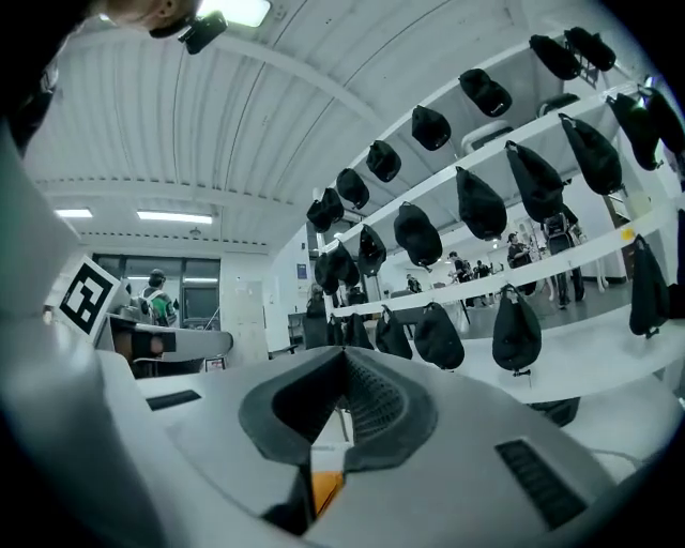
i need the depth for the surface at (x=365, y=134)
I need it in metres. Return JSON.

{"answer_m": 1.585}

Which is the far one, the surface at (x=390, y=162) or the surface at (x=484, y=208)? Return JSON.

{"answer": "surface at (x=390, y=162)"}

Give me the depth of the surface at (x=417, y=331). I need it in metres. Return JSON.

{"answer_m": 0.513}

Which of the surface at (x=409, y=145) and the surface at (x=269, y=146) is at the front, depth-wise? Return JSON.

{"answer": "surface at (x=409, y=145)"}

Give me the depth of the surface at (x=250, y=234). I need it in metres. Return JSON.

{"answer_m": 3.558}

